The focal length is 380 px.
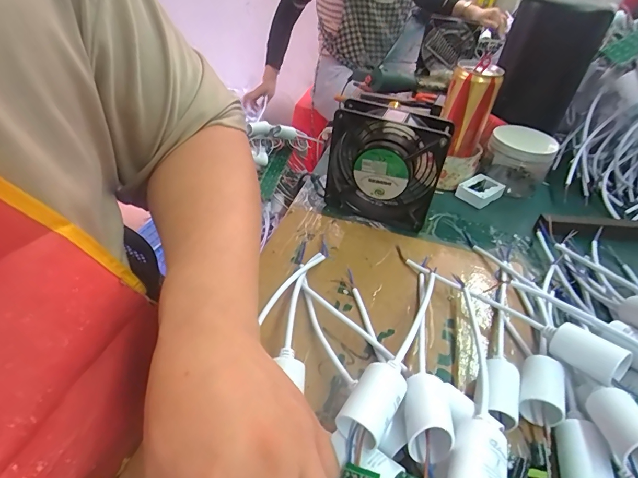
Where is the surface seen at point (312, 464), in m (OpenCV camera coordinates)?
(-0.003, 0.107, 0.183)

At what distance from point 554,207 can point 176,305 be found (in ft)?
1.559

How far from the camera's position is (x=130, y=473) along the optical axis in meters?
0.232

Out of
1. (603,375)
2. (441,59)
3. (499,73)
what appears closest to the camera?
(603,375)

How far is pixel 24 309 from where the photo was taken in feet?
0.601

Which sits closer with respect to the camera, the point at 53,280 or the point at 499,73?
the point at 53,280

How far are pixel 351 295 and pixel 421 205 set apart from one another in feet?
0.470

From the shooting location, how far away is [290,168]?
873mm

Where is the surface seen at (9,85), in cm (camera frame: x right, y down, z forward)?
(-14.1, -7.0, 17.5)

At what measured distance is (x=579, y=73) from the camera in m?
0.590

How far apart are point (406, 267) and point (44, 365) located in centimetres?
30.5

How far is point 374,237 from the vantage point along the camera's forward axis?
42.9 centimetres

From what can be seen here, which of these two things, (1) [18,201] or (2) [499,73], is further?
(2) [499,73]

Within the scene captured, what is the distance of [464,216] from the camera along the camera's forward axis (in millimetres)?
469

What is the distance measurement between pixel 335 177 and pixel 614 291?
30.4 cm

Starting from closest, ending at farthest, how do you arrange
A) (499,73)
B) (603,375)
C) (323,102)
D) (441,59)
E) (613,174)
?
(603,375) < (499,73) < (613,174) < (441,59) < (323,102)

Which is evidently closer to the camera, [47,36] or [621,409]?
[47,36]

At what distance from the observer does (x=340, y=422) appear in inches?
8.78

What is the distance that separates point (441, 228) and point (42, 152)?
387mm

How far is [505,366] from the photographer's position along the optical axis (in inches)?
11.05

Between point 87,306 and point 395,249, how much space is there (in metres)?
0.292

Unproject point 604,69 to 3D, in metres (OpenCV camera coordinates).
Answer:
(0.411, -0.243, 0.551)

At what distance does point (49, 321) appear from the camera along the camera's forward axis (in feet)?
0.622
